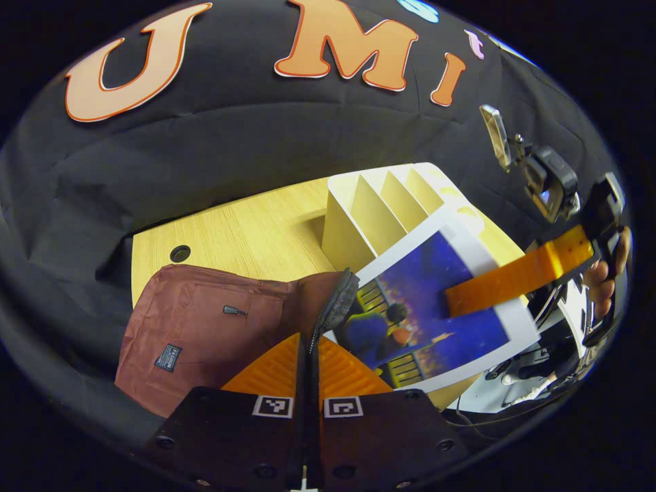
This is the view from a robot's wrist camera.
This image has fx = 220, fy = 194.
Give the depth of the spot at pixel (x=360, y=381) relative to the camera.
3.3 inches
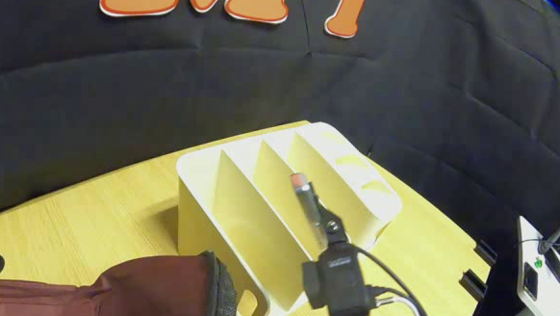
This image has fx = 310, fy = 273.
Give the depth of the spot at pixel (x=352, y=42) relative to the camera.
33.0 inches
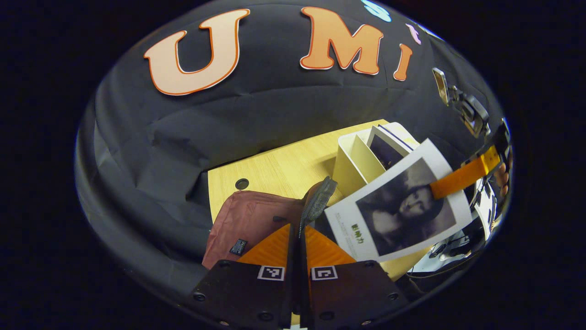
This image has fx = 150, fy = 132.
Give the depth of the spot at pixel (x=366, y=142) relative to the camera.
17.3 inches
